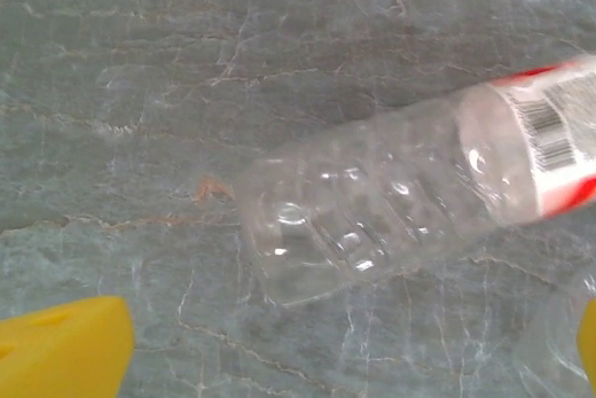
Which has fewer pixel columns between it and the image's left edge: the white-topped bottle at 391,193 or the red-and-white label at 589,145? The white-topped bottle
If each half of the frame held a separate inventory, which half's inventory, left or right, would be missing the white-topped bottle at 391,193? Left
